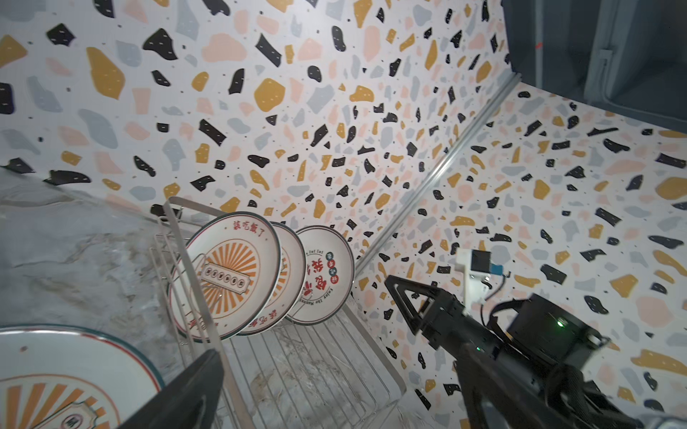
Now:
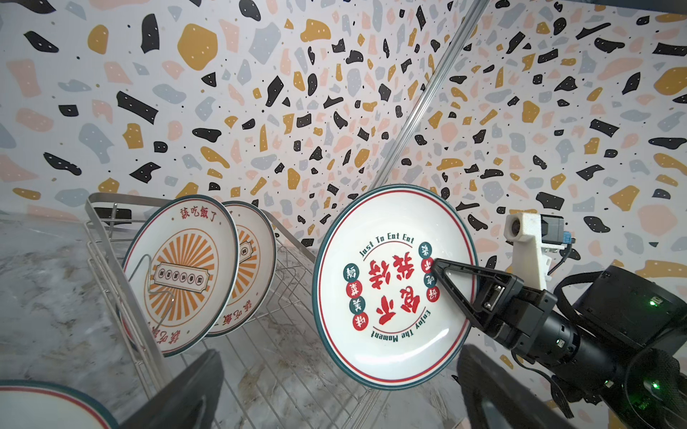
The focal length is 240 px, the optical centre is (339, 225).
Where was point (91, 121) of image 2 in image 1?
[176, 137]
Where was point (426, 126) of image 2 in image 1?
[444, 183]
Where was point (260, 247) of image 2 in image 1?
[290, 265]
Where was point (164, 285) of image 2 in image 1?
[209, 282]
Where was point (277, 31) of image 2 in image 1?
[332, 91]
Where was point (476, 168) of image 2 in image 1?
[486, 230]
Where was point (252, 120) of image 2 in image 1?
[297, 155]
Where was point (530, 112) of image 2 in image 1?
[541, 189]
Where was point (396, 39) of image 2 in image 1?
[428, 109]
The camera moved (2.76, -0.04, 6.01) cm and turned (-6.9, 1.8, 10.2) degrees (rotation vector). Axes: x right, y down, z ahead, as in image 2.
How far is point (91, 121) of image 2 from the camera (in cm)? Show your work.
Same point in image 1: (176, 137)
Lens distortion: small
Corrected for the turn = (176, 137) rotated by (6.9, -1.8, -10.2) degrees = (140, 134)
Shift in x = 140 - 91 = 49 px
Pixels from centre = 140 - 339 = -199 px
Depth = (focal length * move right - pixels from centre * move ahead) / shift = (240 * 2.76 - (-199) * 6.01) / 49 = (662.4 - (-1195.99)) / 49 = 1858.39 / 49 = 37.9 cm
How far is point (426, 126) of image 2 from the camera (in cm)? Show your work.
Same point in image 1: (444, 183)
Lens distortion: small
Corrected for the turn = (444, 183) rotated by (6.9, -1.8, -10.2) degrees = (427, 135)
Shift in y = 135 - 126 = 9 px, too small to triangulate
Depth by eye ≈ 82.8 cm
